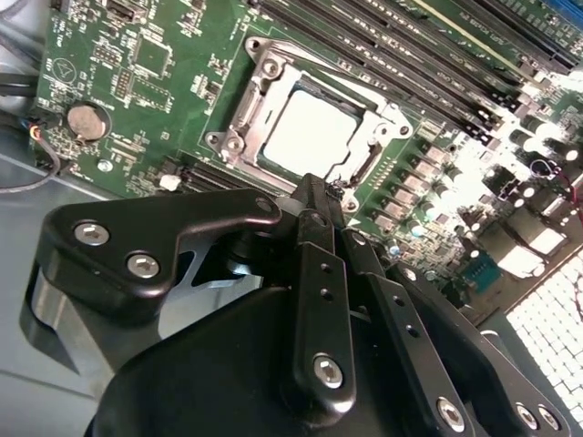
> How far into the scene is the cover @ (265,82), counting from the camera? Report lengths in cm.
18.7 cm
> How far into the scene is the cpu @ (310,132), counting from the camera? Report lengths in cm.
19.8 cm
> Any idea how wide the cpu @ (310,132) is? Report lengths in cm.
4.2 cm
